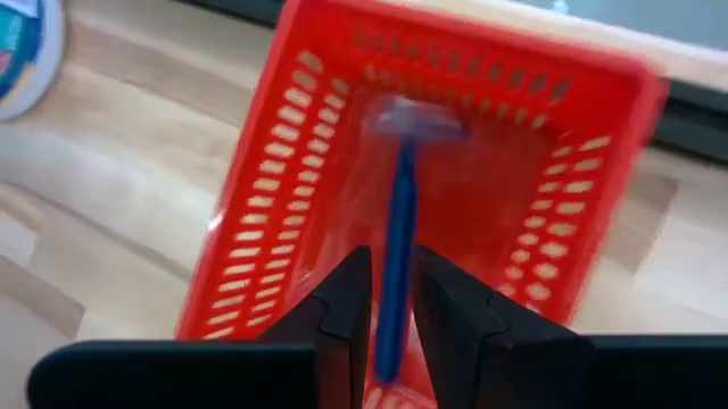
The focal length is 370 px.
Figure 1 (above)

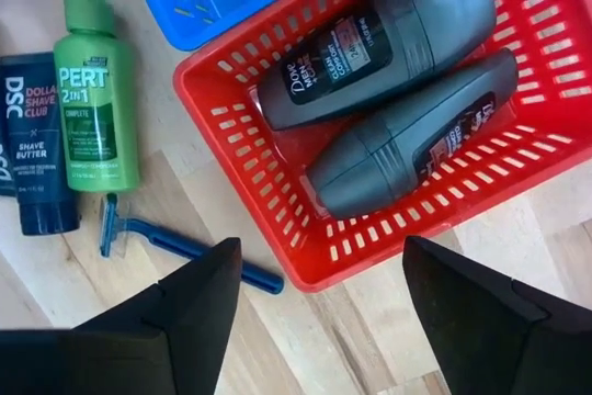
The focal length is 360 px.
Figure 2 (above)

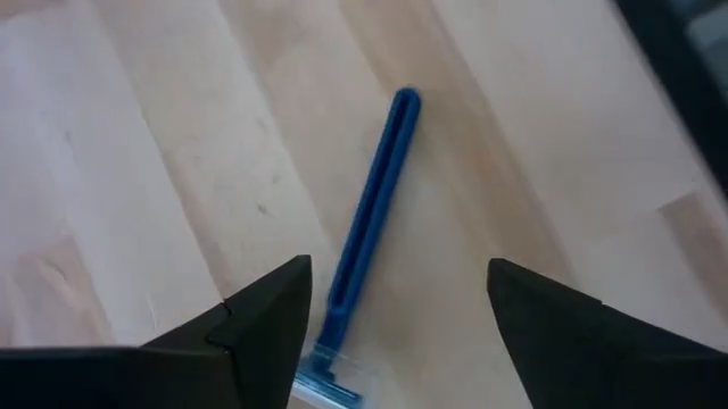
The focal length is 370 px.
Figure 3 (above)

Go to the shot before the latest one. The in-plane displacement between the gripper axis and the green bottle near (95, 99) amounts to 112mm to the left and 38mm up.
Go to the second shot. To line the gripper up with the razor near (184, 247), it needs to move 77mm to the left.
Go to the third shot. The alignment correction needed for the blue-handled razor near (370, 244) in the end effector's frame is 9mm to the left and 1mm up.
